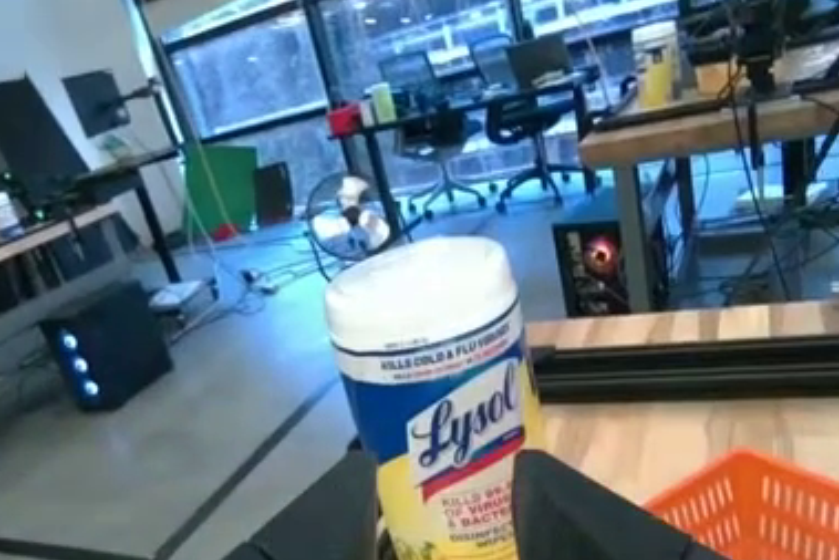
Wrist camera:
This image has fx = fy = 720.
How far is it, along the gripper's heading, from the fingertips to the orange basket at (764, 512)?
272mm.
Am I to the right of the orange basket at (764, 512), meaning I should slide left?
No.
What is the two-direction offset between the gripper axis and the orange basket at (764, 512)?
Right 216mm, then down 173mm.
